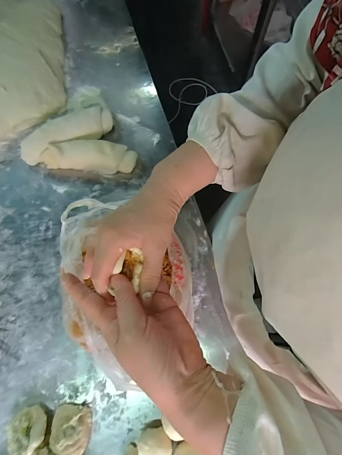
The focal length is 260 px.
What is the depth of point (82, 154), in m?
0.453
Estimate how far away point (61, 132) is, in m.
0.464
